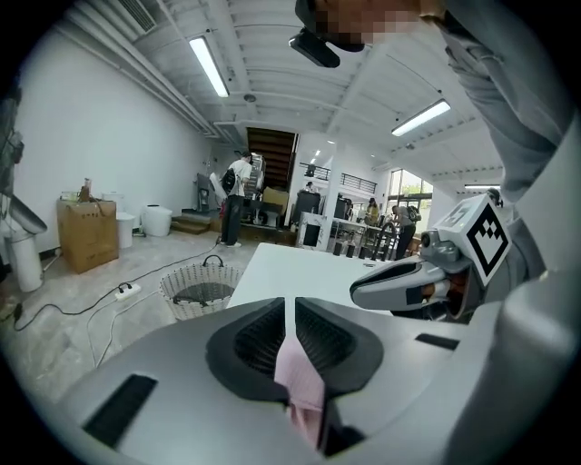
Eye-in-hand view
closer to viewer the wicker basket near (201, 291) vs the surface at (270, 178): The wicker basket near (201, 291).
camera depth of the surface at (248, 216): 3.09 meters.
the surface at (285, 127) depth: 2.69 meters.
